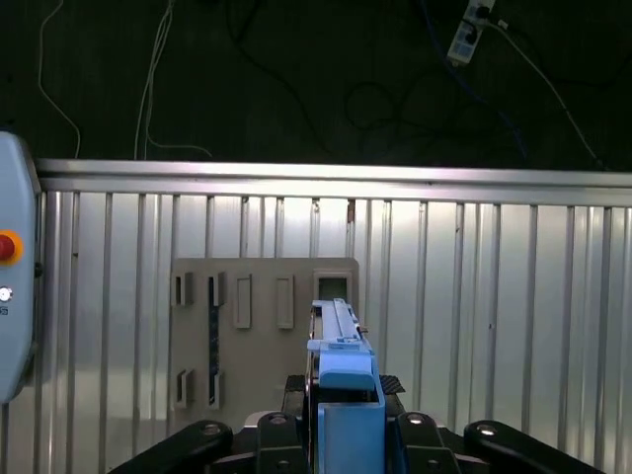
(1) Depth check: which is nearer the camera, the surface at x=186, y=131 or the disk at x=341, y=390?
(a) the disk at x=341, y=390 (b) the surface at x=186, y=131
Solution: (a) the disk at x=341, y=390
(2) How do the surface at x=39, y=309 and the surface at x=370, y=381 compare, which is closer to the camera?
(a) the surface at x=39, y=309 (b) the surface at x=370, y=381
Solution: (b) the surface at x=370, y=381
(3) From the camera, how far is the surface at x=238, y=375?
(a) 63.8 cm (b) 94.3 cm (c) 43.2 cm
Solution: (c) 43.2 cm
